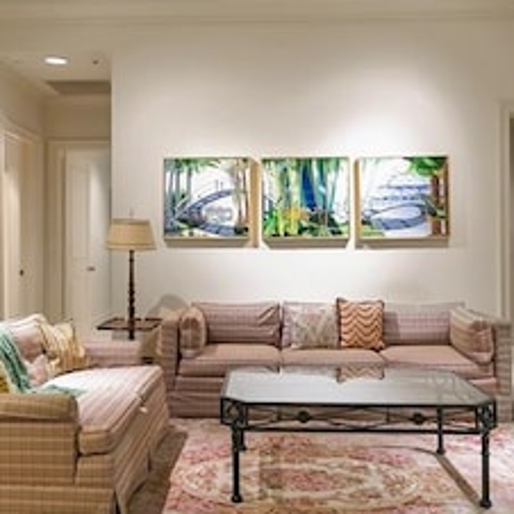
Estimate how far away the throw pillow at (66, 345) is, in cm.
387.9
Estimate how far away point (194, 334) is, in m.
4.785
